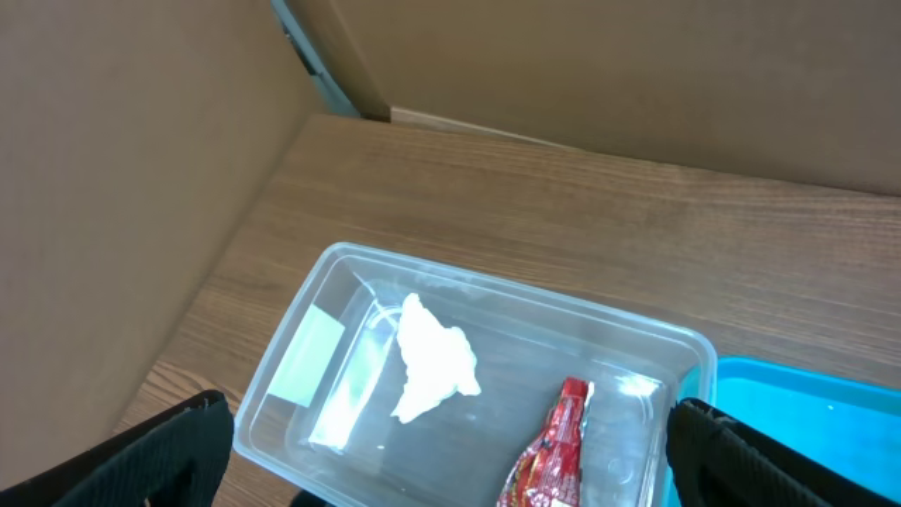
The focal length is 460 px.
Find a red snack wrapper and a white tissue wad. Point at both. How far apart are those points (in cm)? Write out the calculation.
Red snack wrapper: pixel (542, 485), depth ≈ 34.4 cm
White tissue wad: pixel (437, 352), depth ≈ 39.3 cm
Gap in the image plane ≈ 12.1 cm
Depth gap = 39.3 − 34.4 = 4.9 cm
Distance = √(gap in the image plane² + depth gap²) = √(12.1² + 4.9²) = 13.1 cm
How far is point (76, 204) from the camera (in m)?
0.429
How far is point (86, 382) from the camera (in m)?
0.470
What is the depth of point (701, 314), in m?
0.408
